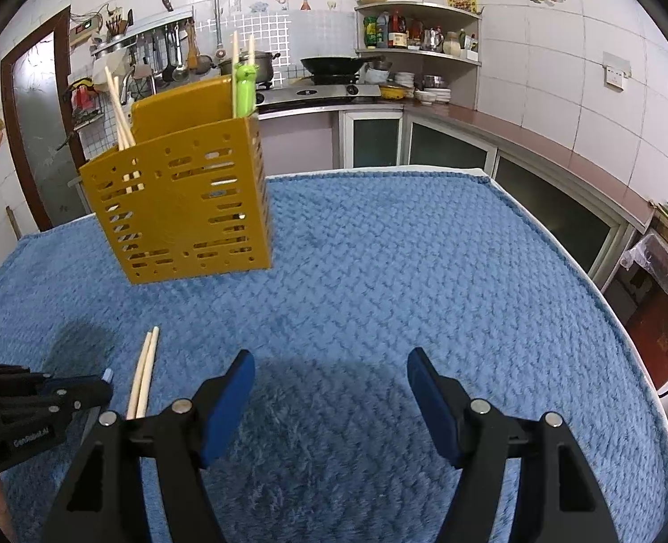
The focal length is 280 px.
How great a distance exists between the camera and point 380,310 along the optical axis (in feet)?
0.655

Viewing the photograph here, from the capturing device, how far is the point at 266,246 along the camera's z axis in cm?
22.3

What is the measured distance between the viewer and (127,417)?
0.122m

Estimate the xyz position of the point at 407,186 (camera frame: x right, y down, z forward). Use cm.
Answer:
(10.3, -11.9, 36.2)

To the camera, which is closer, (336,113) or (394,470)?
(394,470)

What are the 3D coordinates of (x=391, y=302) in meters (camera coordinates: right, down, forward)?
(0.044, 0.024, 0.207)

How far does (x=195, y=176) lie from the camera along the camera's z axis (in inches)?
6.76

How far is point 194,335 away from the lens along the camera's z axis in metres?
0.181

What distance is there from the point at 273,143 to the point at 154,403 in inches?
43.78

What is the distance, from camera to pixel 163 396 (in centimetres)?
14.2

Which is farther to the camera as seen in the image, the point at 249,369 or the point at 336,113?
the point at 336,113

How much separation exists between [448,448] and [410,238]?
22.6 cm

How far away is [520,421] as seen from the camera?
2.53 inches

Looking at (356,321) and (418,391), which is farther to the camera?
(356,321)

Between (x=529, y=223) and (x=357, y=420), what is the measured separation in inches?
13.12

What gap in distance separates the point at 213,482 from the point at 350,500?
0.074 meters

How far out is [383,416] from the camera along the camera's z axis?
5.50 inches
